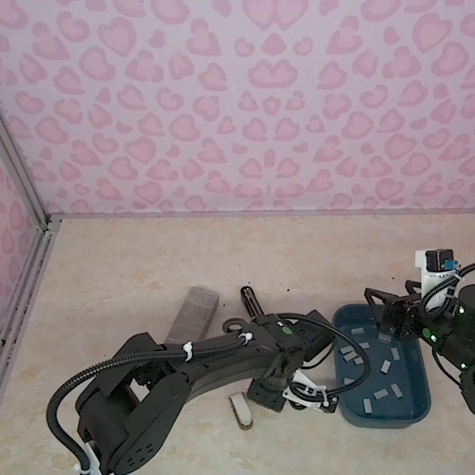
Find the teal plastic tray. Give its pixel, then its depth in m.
(393, 391), 0.922 m
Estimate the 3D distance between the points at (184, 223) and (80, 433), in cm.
74.5
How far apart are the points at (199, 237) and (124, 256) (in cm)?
18.7
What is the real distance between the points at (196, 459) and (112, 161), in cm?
69.8
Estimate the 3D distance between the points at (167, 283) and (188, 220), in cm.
20.8
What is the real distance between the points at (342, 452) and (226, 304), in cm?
38.4
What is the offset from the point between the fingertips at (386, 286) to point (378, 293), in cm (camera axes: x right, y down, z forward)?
-3.0, 0.6, -6.0
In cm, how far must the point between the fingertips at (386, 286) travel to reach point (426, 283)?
10.7
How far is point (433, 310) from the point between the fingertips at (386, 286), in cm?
11.5
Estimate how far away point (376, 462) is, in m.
0.845
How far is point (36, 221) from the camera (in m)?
1.246
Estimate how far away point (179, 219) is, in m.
1.231
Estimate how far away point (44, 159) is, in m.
1.141
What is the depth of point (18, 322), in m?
1.055
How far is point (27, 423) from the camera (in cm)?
89.2
